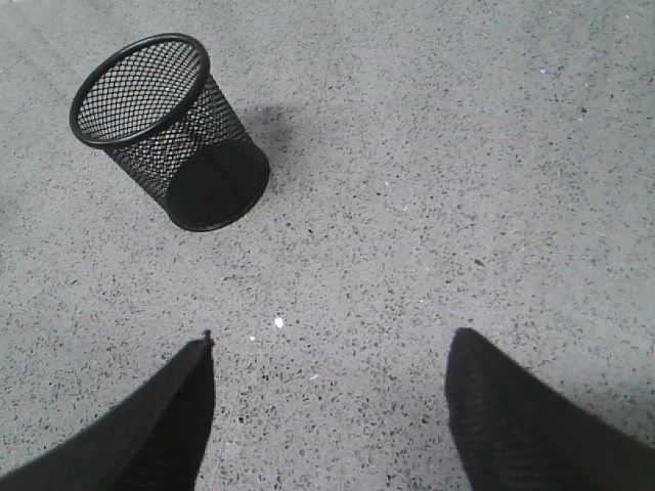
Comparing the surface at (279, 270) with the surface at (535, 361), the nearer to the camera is the surface at (535, 361).
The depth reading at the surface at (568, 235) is 11 in.
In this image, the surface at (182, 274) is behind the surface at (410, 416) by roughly 4 in.
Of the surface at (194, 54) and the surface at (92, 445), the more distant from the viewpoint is the surface at (194, 54).
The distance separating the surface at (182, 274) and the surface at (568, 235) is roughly 9 in.
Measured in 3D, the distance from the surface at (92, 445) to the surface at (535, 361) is 8 in.
